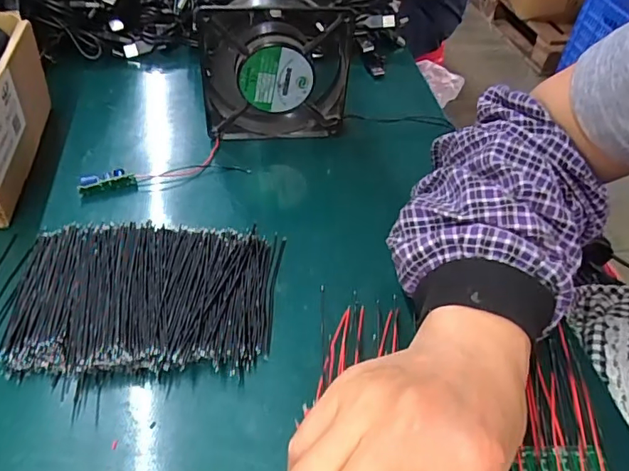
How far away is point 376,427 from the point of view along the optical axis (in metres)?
0.19

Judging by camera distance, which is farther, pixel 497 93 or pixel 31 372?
pixel 497 93

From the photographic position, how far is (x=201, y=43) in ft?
1.21

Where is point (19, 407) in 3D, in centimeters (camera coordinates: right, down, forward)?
(-16.0, 9.3, 27.2)

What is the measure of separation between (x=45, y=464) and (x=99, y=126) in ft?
0.94

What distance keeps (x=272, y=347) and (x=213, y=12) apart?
0.789 feet

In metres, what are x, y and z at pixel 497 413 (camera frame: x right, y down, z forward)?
(0.072, 0.070, 0.199)

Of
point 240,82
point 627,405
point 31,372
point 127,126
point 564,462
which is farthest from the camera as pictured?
point 127,126

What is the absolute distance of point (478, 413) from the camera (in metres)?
0.19

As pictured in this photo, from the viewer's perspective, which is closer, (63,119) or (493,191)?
(493,191)

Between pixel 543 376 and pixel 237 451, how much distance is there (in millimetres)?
171

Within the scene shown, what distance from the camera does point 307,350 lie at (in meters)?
0.31

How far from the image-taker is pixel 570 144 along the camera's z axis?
0.33 m

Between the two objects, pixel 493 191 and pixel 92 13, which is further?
pixel 92 13

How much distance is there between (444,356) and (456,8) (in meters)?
1.02

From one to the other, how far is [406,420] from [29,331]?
0.724ft

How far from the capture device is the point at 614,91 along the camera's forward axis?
0.952ft

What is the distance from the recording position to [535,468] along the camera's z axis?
253mm

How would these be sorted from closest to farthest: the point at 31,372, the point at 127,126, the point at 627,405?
the point at 31,372 < the point at 627,405 < the point at 127,126

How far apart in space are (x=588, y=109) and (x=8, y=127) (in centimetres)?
39.4

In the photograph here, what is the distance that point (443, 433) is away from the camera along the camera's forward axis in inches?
7.25

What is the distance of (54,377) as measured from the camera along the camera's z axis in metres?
0.28

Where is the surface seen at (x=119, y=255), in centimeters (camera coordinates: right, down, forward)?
(-12.6, 1.3, 32.0)
